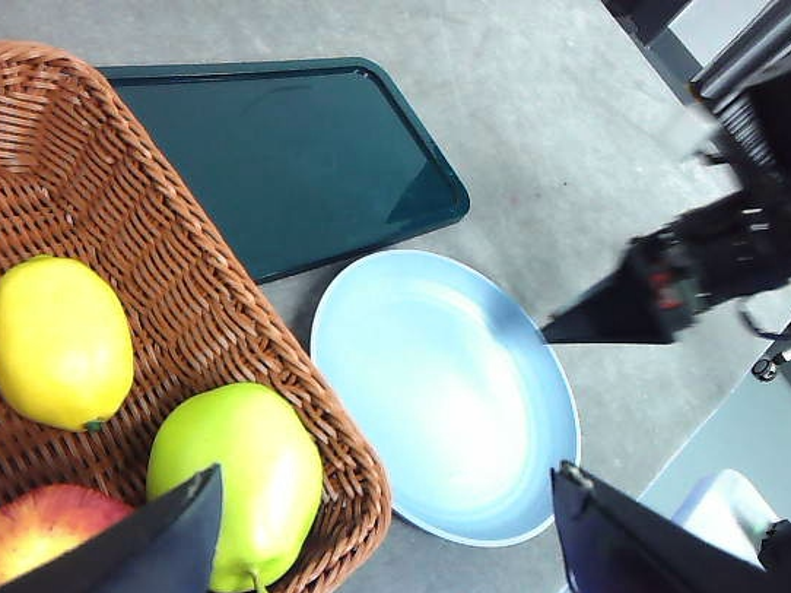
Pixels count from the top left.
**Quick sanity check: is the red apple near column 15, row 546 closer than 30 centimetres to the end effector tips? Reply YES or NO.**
YES.

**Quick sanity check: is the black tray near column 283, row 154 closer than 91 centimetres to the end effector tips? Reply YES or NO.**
YES.

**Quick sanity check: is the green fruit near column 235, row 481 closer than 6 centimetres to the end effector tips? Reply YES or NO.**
NO.

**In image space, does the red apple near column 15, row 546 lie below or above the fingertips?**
Below.

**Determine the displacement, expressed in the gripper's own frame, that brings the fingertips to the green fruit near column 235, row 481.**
Left by 5.9 centimetres / down by 6.3 centimetres / forward by 10.4 centimetres.

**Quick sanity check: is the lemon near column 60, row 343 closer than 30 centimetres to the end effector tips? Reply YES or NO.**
YES.

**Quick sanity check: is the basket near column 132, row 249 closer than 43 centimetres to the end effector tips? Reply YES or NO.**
YES.

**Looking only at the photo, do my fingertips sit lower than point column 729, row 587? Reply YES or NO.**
NO.

